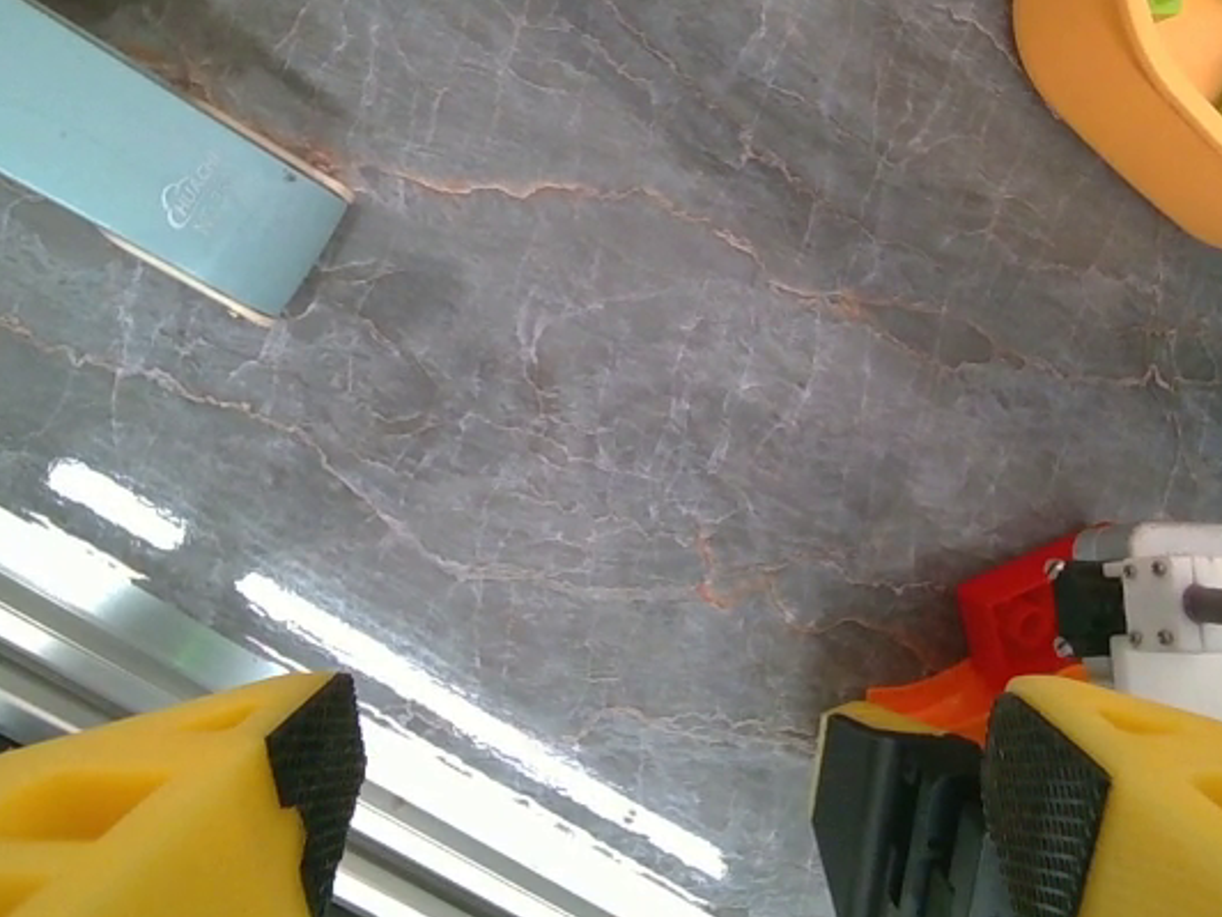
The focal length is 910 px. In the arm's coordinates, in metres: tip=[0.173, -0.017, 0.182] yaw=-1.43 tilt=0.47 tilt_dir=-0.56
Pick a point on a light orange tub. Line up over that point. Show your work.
Light orange tub: pixel (1135, 81)
Going straight down, the gripper lands at: (490, 449)
Offset right in the image ≈ 0.171 m
Offset up in the image ≈ 0.100 m
Image right, in the arm's axes = (cos(yaw), sin(yaw)) = (cos(-1.43), sin(-1.43)) = (0.140, -0.990)
Image up, in the arm's axes = (-sin(yaw), cos(yaw)) = (0.990, 0.140)
Move = offset right * image right + offset up * image up = 0.171 * (0.140, -0.990) + 0.100 * (0.990, 0.140) = (0.123, -0.155) m
Goal = tip + move = (0.173, -0.017) + (0.123, -0.155) = (0.296, -0.172) m
Length of the move = sqrt(0.123^2 + (-0.155)^2) = 0.198 m
Lined up to begin with (within 0.02 m)? 0.198 >= 0.02, so no
